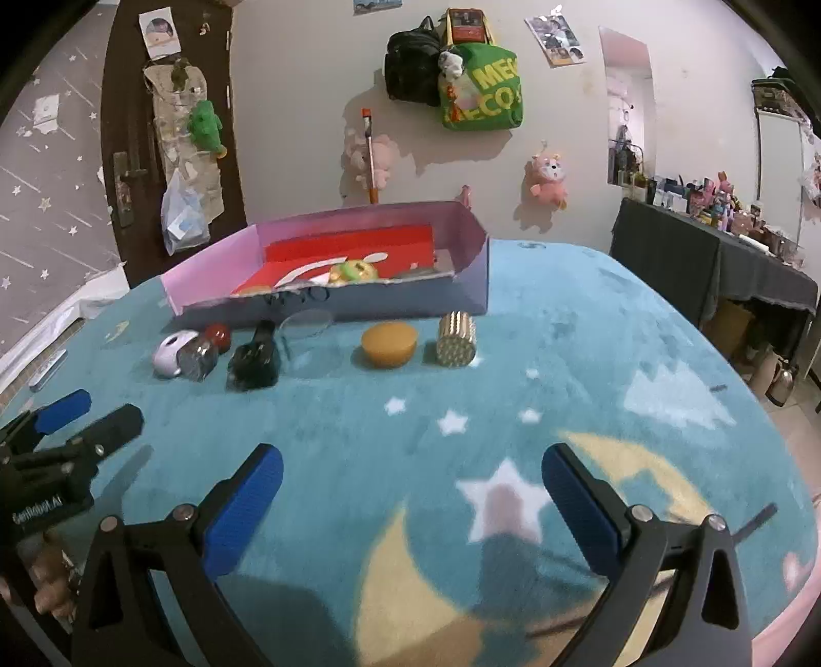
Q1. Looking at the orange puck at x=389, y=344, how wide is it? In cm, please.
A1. 3.6

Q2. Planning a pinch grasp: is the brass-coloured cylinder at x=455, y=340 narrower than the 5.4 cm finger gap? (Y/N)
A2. Y.

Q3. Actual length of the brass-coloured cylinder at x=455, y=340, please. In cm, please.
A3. 3.7

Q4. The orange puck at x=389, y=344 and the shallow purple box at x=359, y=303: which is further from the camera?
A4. shallow purple box

